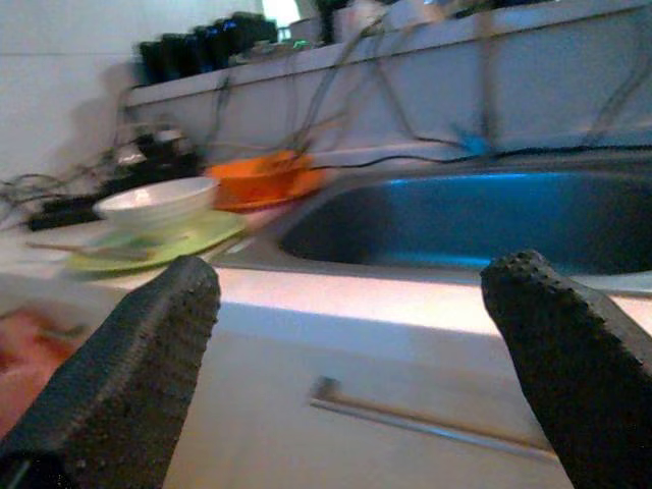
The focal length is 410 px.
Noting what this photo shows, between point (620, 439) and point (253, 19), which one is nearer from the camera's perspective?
point (620, 439)

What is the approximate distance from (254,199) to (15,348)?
400mm

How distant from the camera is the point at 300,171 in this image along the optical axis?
690 mm

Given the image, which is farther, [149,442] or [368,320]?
[368,320]

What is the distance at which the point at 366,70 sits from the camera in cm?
75.4

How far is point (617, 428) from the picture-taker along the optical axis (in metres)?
0.063

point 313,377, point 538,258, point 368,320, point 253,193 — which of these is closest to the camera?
point 538,258

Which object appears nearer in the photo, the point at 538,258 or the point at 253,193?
the point at 538,258

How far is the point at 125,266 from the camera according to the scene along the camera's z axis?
484 mm

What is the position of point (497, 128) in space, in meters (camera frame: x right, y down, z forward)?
(0.299, -0.191, 0.701)

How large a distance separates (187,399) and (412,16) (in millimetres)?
721

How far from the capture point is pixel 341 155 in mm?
850

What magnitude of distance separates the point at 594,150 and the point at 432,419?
555mm

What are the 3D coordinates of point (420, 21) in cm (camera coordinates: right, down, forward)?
(15.7, -35.4, 66.0)

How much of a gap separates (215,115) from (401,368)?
2.666 ft

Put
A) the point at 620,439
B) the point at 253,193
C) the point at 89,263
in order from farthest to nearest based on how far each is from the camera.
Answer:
the point at 253,193, the point at 89,263, the point at 620,439

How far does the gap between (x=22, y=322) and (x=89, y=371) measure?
2.193 feet

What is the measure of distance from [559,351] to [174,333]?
71mm

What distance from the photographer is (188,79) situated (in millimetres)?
936

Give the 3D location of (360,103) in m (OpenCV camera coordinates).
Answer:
(0.070, -0.263, 0.788)

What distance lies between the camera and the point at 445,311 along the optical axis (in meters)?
0.303

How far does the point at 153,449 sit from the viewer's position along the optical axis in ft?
0.220

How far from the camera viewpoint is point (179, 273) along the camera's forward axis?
0.284ft
